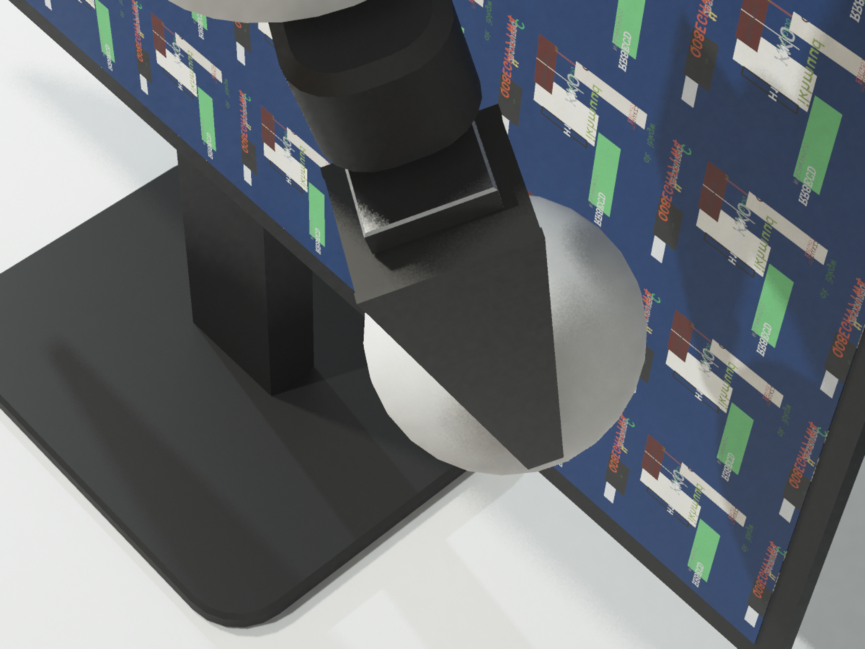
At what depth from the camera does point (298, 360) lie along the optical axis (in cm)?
86.2

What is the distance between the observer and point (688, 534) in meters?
0.629

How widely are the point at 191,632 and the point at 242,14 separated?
0.519m

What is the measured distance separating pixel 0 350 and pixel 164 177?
124mm

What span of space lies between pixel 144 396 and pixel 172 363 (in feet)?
0.069

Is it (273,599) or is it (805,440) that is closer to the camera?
(805,440)

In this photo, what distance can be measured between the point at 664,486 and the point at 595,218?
10.2cm

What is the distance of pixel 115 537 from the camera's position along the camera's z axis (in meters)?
0.829

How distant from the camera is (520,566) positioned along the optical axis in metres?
0.828

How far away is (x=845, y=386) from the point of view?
52.3 centimetres

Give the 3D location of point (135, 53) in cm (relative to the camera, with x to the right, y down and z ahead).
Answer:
(-11.5, -10.5, 75.3)

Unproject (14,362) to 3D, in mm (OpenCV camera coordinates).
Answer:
(-186, 17, 871)

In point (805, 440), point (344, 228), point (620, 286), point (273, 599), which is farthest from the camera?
point (273, 599)

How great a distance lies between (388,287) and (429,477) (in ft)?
1.700

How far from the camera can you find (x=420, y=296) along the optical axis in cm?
33.3

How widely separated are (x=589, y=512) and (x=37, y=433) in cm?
28.5

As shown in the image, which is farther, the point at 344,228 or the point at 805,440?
the point at 805,440

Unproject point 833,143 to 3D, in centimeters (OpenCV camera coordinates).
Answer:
(9.7, -4.4, 47.3)

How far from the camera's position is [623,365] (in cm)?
44.3

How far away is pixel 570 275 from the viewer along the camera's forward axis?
0.435 metres

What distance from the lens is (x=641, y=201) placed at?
54.8 cm

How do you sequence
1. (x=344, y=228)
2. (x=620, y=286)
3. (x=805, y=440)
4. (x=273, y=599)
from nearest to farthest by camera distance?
(x=344, y=228)
(x=620, y=286)
(x=805, y=440)
(x=273, y=599)

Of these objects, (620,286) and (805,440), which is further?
(805,440)
